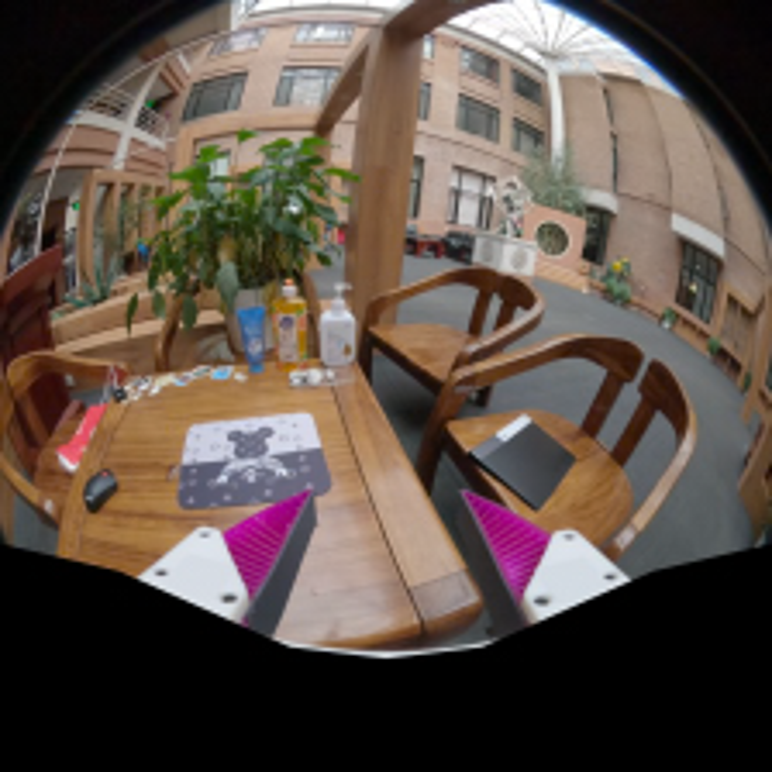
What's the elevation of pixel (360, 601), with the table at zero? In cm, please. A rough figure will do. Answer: 0 cm
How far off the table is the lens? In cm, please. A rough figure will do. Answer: 36 cm
